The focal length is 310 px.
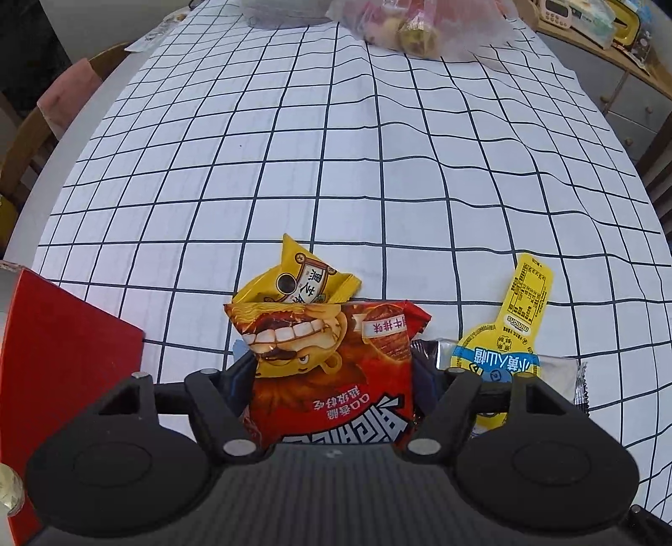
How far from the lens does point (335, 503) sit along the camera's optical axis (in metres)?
0.046

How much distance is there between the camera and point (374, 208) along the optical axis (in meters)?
0.212

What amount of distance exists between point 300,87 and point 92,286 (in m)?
0.272

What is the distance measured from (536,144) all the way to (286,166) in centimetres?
23.4

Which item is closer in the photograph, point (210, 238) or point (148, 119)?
point (210, 238)

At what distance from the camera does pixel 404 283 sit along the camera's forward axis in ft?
0.623

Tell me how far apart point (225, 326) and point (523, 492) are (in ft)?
0.586

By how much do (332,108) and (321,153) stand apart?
0.198 feet

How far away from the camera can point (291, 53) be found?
312mm

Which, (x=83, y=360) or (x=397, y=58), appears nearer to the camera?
(x=83, y=360)

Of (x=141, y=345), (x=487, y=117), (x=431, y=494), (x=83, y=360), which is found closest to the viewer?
(x=431, y=494)

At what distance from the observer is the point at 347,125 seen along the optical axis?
248 millimetres

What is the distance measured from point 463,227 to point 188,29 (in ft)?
1.854

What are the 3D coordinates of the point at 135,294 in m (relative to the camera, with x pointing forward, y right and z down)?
(0.199, -0.144, 0.011)

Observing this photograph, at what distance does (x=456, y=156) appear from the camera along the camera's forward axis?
0.747 ft

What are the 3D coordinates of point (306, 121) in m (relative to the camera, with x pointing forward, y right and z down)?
(0.254, -0.023, -0.140)

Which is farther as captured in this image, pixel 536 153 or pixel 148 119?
pixel 148 119

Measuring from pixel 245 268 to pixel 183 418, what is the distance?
105 millimetres

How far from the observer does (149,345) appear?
183 millimetres

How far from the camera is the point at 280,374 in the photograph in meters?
0.118

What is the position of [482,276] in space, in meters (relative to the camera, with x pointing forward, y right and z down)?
(0.187, 0.097, -0.002)

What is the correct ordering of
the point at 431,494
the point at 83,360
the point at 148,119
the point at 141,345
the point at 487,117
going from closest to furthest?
the point at 431,494 → the point at 83,360 → the point at 141,345 → the point at 487,117 → the point at 148,119

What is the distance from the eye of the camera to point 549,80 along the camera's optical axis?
28.5cm
